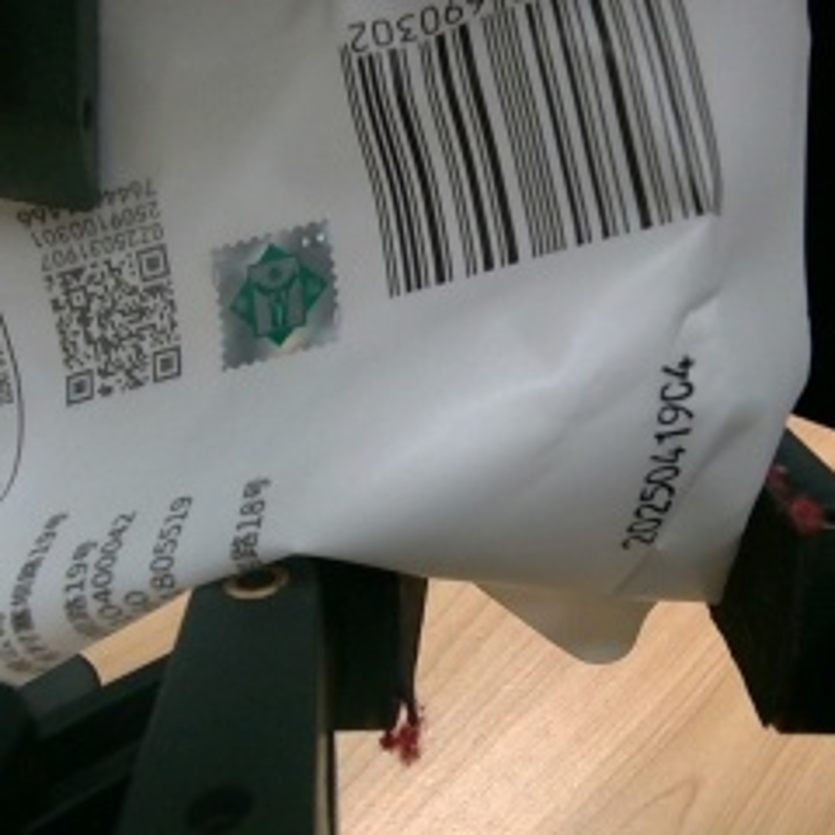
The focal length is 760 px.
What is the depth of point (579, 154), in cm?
6.1
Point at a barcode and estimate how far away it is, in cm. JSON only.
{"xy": [534, 123], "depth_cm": 6.2}
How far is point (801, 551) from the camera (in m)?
0.07
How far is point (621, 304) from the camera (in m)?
0.06
